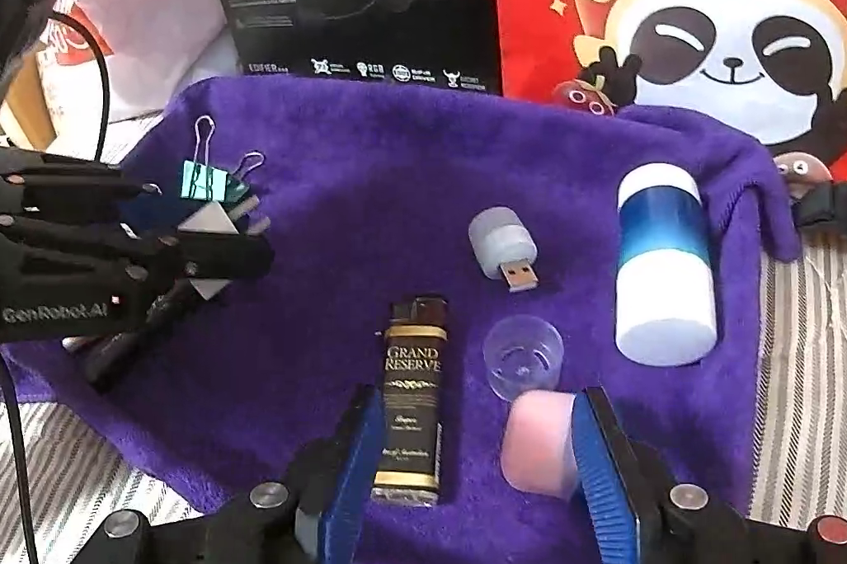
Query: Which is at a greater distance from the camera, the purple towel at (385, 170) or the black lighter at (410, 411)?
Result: the purple towel
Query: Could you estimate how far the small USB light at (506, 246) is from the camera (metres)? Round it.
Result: 0.19m
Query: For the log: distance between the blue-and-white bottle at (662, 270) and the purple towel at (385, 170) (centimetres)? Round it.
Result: 15cm
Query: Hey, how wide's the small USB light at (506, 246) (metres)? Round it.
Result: 0.02m
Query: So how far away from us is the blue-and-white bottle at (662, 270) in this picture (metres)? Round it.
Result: 0.16m
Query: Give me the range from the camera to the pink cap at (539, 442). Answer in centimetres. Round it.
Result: 15cm
